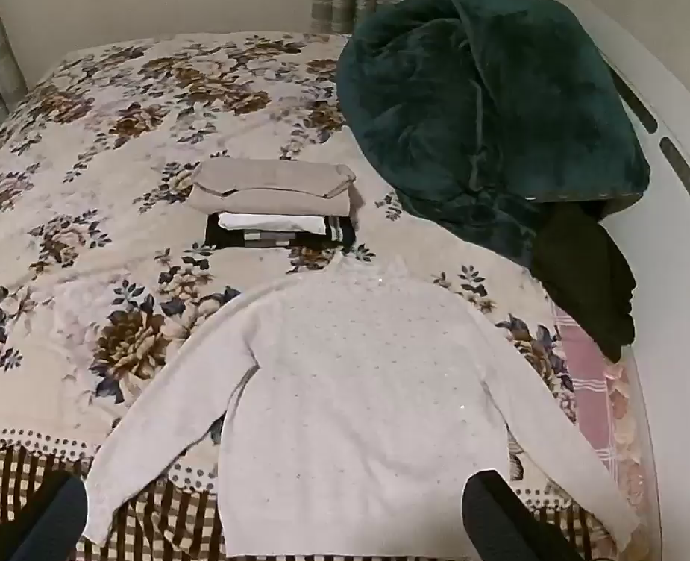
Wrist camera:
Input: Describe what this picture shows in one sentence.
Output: A white long-sleeved sweater is spread out on a floral bed cover, with a small stack of folded clothes behind it and a bunched-up teal blanket to the right.
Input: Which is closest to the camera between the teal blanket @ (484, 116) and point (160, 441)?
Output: Checking the teal blanket @ (484, 116) against point (160, 441), the one with less depth is point (160, 441).
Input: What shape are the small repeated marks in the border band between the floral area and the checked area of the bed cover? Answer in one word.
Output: Round
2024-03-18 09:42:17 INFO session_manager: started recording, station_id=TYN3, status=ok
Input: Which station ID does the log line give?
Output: The station ID is TYN3
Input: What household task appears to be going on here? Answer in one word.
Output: Folding
